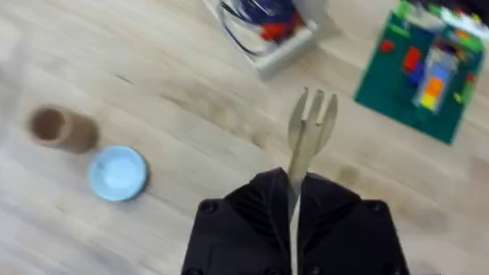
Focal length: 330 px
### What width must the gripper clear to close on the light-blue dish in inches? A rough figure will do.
3 in.

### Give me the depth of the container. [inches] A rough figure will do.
18 in.

